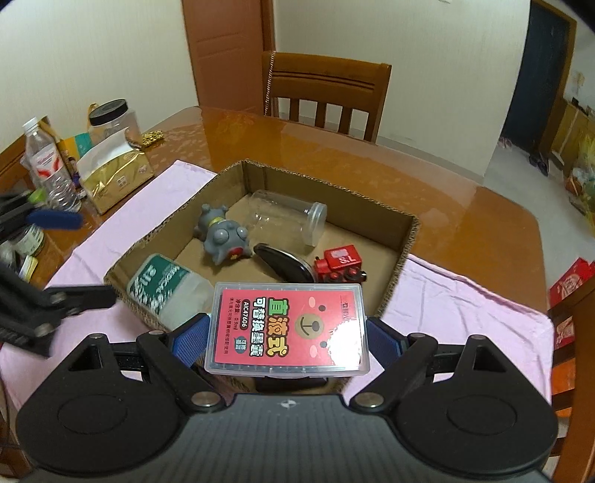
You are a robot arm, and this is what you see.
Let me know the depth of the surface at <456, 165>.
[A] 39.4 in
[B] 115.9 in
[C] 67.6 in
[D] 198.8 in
[C]
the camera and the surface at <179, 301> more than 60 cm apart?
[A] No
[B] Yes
[A]
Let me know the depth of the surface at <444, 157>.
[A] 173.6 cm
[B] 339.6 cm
[A]
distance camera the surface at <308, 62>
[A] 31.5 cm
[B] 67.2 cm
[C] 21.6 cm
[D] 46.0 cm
[B]
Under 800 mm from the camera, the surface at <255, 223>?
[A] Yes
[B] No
[A]
